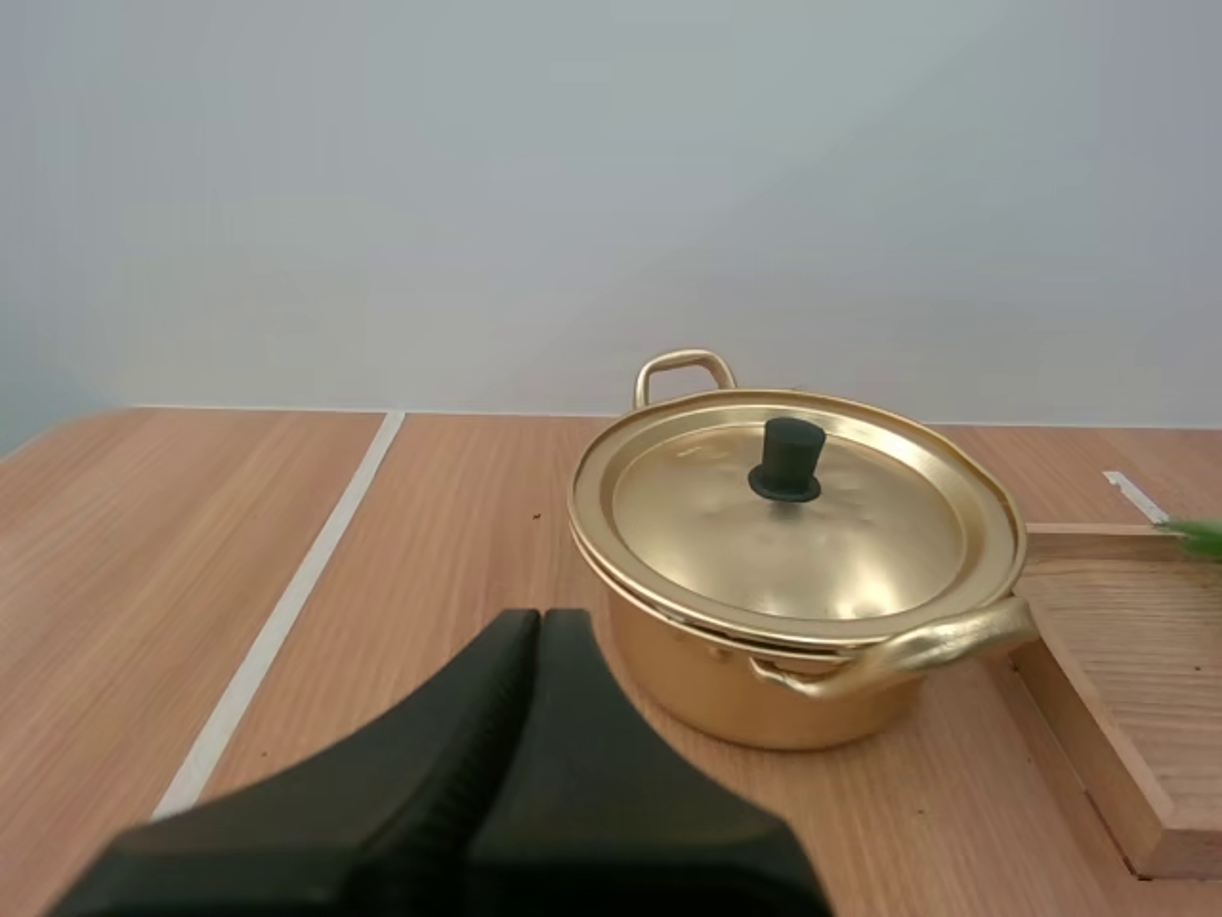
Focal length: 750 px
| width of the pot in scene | 15.8 centimetres |
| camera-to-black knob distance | 27.4 centimetres |
